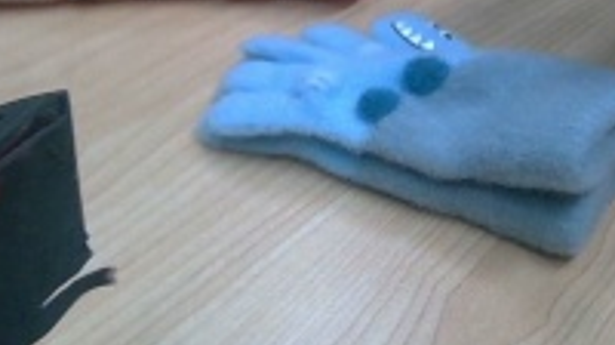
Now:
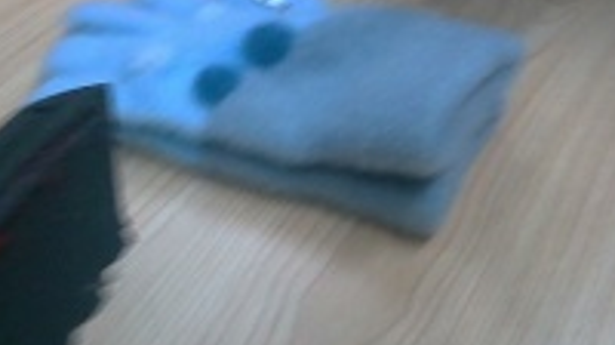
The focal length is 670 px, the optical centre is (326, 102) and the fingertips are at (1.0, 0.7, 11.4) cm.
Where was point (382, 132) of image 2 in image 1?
[533, 148]
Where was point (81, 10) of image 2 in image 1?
[256, 42]
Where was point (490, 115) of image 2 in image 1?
out of view
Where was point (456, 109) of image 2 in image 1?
[603, 135]
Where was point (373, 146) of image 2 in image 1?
[524, 160]
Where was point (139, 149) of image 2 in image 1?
[302, 160]
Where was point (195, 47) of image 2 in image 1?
[358, 74]
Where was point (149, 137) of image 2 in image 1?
[313, 147]
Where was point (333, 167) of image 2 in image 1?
[483, 182]
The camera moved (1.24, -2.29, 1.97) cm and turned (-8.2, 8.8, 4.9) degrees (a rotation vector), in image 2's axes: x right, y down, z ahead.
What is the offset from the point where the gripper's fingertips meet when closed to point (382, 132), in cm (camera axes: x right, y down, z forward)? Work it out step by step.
Match in image 1: (533, 148)
Lens distortion: small
Corrected for the turn = (533, 148) rotated by (8.2, -8.8, -4.9) degrees = (424, 39)
Disparity in y = 39 − 132 = -93 px
Pixels from centre = 39 − 102 = -63 px
Depth = (focal length × move down − pixels from centre × move ahead) / disparity = (670 × (-2.29) − (-63) × 1.97) / (-93) = (-1534.3 − (-124.11)) / (-93) = -1410.19 / (-93) = 15.2 cm
Right of the camera = (x − centre x) × depth / focal length = (382 − 326) × 15.2 / 670 = 1.3 cm
Down from the camera = (y − centre y) × depth / focal length = (132 − 102) × 15.2 / 670 = 0.7 cm
Offset = (right, down, depth) − fingertips = (1.3, 0.7, 15.2) − (1.0, 0.7, 11.4) = (0.3, 0.0, 3.8) cm
Would closing now pinch that exact spot? no
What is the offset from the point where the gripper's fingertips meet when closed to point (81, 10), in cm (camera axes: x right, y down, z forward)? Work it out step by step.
Match in image 1: (256, 42)
Lens distortion: small
Corrected for the turn = (256, 42) rotated by (8.2, -8.8, -4.9) degrees = (137, -49)
Disparity in y = -49 − 10 = -59 px
Pixels from centre = -49 − 102 = -151 px
Depth = (focal length × move down − pixels from centre × move ahead) / disparity = (670 × (-2.29) − (-151) × 1.97) / (-59) = (-1534.3 − (-297.47)) / (-59) = -1236.83 / (-59) = 21.0 cm
Right of the camera = (x − centre x) × depth / focal length = (81 − 326) × 21.0 / 670 = -7.7 cm
Down from the camera = (y − centre y) × depth / focal length = (10 − 102) × 21.0 / 670 = -2.9 cm
Offset = (right, down, depth) − fingertips = (-7.7, -2.9, 21.0) − (1.0, 0.7, 11.4) = (-8.7, -3.6, 9.6) cm
Would closing now pinch that exact spot? no
